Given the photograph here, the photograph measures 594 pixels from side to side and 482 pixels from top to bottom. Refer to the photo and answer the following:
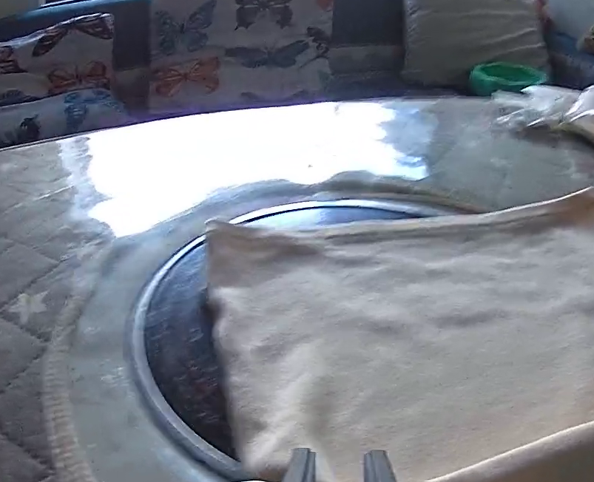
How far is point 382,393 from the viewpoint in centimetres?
22.5

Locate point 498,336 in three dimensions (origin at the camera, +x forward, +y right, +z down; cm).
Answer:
(25.7, 10.0, 4.6)

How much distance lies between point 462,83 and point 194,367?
5.978ft

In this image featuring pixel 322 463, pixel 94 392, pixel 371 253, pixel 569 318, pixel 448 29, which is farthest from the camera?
pixel 448 29

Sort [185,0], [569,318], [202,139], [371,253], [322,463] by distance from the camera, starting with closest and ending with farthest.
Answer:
[322,463]
[569,318]
[371,253]
[202,139]
[185,0]

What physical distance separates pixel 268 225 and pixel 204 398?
0.151 metres

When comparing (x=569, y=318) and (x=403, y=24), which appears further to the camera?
(x=403, y=24)

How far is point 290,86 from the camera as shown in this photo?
1.741 metres

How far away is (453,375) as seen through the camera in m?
0.235

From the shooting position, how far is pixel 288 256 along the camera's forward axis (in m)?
0.316

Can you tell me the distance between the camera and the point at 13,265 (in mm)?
319

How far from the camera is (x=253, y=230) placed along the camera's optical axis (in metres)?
0.325

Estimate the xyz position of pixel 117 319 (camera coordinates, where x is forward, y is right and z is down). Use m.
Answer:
(0.273, -0.094, 0.038)

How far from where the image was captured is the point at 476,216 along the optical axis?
1.178 ft

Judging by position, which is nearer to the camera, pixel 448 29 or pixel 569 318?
pixel 569 318

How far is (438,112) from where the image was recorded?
0.570m

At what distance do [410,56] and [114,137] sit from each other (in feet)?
5.208

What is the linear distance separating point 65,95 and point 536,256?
59.94 inches

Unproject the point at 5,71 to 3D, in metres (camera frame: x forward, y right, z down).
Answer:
(1.476, -0.895, -0.552)

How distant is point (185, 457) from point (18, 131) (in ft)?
4.833

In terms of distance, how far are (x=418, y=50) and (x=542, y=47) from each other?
516 millimetres

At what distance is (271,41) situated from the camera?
67.56 inches

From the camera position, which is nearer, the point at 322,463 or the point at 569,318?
the point at 322,463
